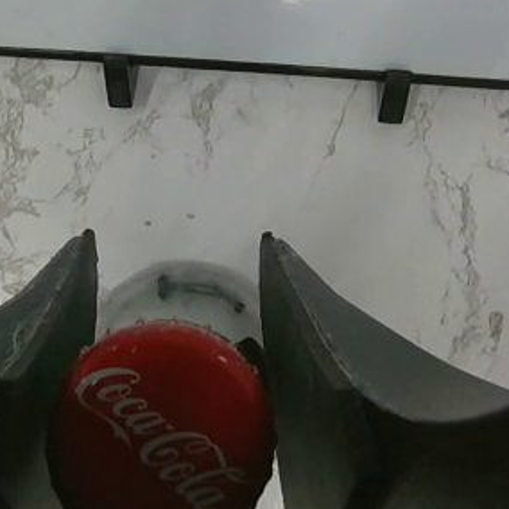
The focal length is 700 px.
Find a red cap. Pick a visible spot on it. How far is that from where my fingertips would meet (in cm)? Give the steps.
Where the fingertips would meet: at (179, 255), depth: about 14.9 cm
Red cap: at (162, 432), depth: about 8.6 cm
Forward = object depth - fingertip depth = 8.6 - 14.9 = -6.3 cm
Right of the fingertips: about -0.1 cm
Down from the fingertips: about 1.3 cm
Straight-line distance = sqrt(forward^2 + right^2 + down^2) = sqrt((-6.3)^2 + (-0.1)^2 + 1.3^2) = 6.4 cm
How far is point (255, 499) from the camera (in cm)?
8.8
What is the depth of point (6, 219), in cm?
37.6
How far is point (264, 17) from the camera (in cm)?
34.8
